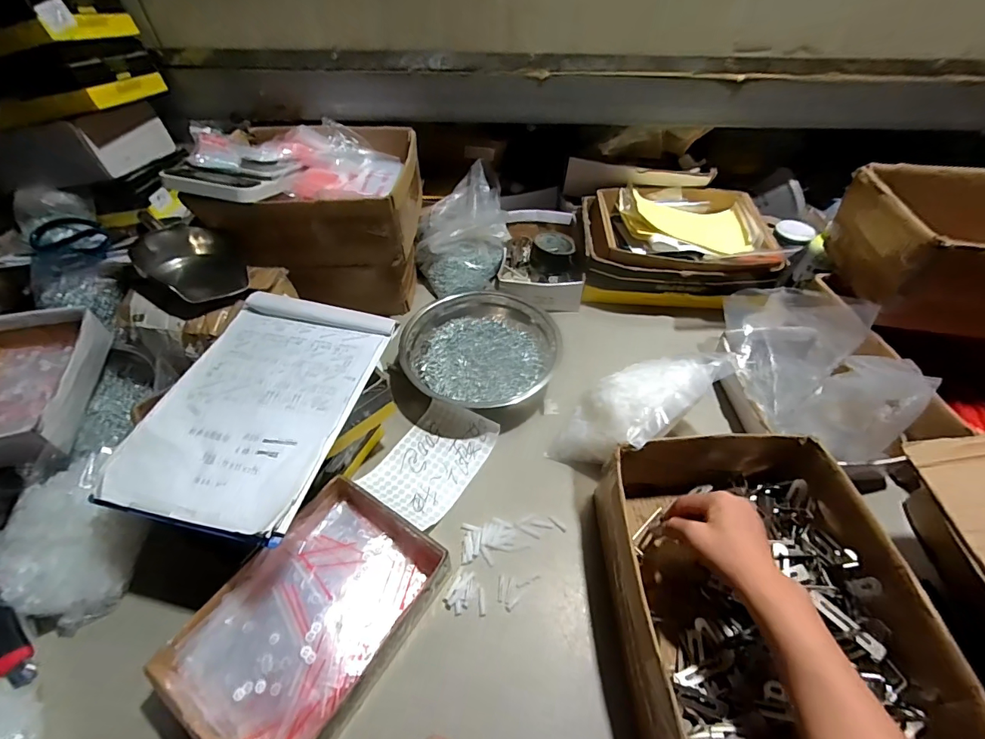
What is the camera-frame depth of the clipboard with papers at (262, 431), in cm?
52.0
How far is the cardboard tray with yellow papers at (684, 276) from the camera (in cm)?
85.7
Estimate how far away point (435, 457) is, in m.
0.622
